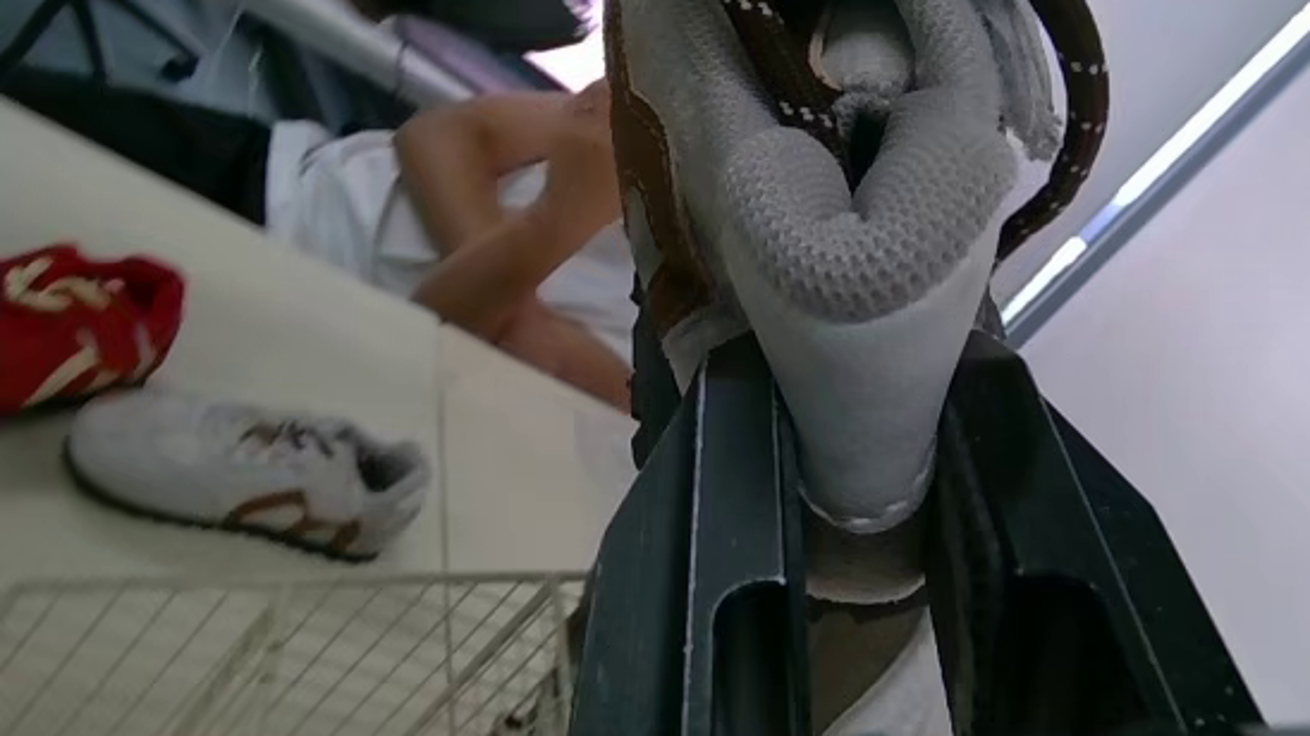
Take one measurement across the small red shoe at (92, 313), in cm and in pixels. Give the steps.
Real size: about 6.6 cm
Edge pixels: (92, 261), (92, 395)
Size in the image = 395 - 261 = 134 px
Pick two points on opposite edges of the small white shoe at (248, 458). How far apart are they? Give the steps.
Real size: about 6.1 cm
Edge pixels: (233, 530), (260, 409)
Size in the image = sqrt((260 - 233)^2 + (530 - 409)^2) = 124 px
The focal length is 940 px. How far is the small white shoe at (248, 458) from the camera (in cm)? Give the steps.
Distance from the camera = focal length * real size / size in the image = 940 * 6.1 / 124 = 46.2 cm
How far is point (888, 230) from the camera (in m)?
0.063
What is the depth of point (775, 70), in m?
0.074
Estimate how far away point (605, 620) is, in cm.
6.3
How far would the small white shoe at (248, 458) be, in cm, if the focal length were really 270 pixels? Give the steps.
Distance from the camera = focal length * real size / size in the image = 270 * 6.1 / 124 = 13.3 cm
